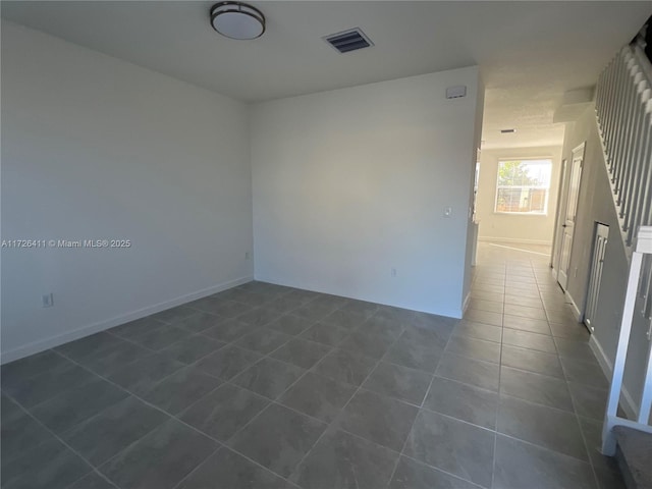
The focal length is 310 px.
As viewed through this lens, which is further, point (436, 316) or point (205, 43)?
point (436, 316)

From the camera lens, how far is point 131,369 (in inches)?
98.0

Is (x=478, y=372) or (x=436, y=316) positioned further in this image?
(x=436, y=316)

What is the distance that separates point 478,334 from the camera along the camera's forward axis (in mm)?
3141

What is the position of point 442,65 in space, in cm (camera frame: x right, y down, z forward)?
(118, -181, 313)

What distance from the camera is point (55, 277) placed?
9.15 ft

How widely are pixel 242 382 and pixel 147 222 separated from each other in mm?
2196

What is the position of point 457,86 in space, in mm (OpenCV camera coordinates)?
(1368, -1643, 3199)

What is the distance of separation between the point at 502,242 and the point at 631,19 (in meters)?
7.40

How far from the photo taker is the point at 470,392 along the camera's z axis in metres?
2.22

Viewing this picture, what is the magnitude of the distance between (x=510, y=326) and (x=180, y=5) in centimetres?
413

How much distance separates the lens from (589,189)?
141 inches

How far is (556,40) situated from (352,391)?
3273 mm

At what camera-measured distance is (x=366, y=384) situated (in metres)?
2.32

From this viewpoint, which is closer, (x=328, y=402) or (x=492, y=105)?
(x=328, y=402)

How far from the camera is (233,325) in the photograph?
3.33m

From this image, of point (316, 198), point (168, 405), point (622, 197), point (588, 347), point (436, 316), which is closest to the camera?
point (168, 405)

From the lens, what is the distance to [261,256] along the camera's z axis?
4941mm

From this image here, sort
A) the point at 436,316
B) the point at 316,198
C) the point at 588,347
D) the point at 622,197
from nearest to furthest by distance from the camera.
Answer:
the point at 622,197
the point at 588,347
the point at 436,316
the point at 316,198

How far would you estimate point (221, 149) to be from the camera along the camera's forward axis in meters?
4.27

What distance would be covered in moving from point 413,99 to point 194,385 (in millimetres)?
3508

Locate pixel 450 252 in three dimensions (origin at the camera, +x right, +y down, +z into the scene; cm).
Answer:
(140, 9, 347)

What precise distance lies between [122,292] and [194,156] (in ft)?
5.92
